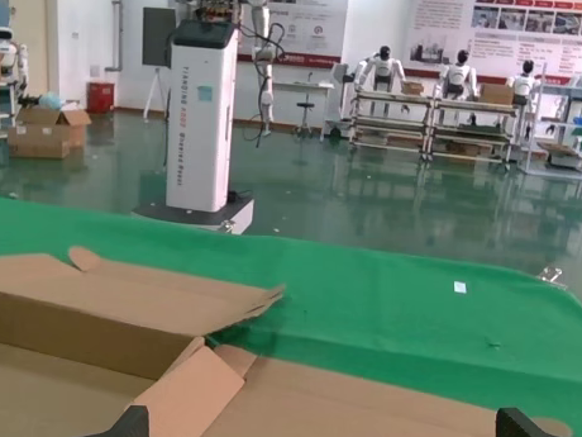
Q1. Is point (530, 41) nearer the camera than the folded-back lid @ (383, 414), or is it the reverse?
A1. the folded-back lid @ (383, 414)

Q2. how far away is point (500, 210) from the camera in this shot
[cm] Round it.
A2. approximately 418 centimetres

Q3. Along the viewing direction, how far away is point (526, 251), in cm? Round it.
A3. approximately 334 centimetres

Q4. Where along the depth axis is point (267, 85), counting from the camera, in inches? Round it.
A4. approximately 109 inches

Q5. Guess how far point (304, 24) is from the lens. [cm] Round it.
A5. approximately 655 centimetres

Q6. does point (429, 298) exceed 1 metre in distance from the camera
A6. no

